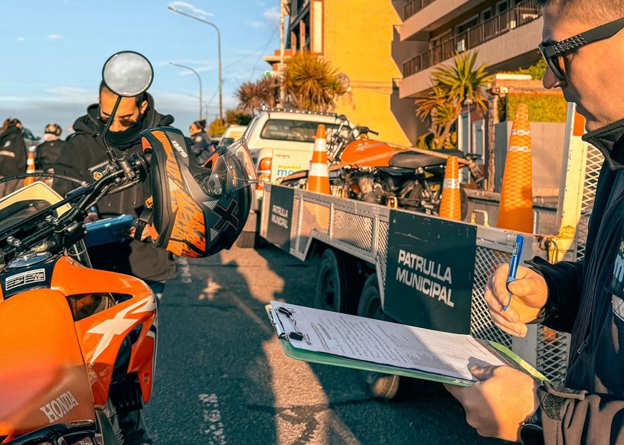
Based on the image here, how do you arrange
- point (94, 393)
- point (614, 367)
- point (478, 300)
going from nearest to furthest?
point (614, 367) < point (94, 393) < point (478, 300)

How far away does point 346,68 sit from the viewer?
37101mm

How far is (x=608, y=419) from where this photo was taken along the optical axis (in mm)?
1099

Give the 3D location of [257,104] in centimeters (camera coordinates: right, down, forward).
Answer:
(-319, -699, 4137)

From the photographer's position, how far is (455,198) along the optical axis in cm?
627

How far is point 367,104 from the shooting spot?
3703 centimetres

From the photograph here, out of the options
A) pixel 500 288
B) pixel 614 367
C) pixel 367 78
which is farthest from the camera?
pixel 367 78

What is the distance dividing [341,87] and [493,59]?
9489 millimetres

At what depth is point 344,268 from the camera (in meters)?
5.38

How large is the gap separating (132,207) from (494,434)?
2.69 m

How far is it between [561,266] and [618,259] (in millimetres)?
525

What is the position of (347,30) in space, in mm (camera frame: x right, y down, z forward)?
(1886, -10361, 37104)

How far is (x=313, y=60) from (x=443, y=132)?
35.0 ft

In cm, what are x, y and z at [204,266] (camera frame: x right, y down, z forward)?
(-136, 55, 898)

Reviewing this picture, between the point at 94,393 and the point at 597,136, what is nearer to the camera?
the point at 597,136

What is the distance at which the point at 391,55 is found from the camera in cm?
3789

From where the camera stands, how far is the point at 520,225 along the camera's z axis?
14.5ft

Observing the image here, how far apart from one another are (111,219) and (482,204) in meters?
4.54

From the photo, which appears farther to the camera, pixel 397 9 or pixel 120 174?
pixel 397 9

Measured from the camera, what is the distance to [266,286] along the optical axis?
310 inches

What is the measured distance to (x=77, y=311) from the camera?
7.09ft

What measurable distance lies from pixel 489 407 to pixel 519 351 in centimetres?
203

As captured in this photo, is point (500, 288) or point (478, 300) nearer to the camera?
point (500, 288)
